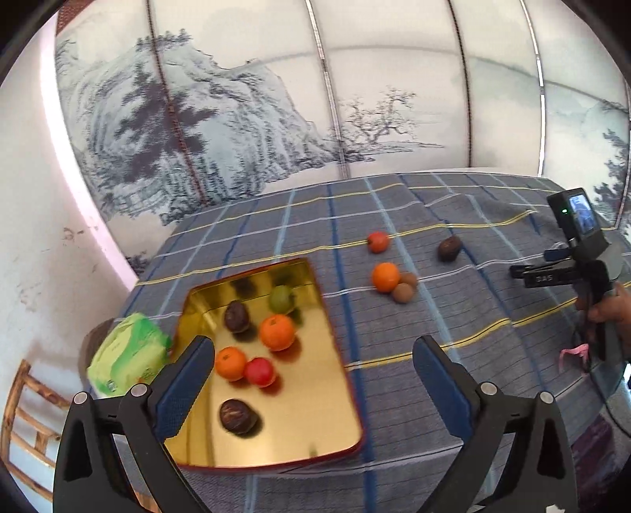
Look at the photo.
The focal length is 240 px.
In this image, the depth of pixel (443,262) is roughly 32.5 centimetres.
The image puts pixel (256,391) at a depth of 22.8 centimetres.
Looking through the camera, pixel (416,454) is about 14.6 centimetres away.
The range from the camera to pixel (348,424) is 18.7 centimetres.
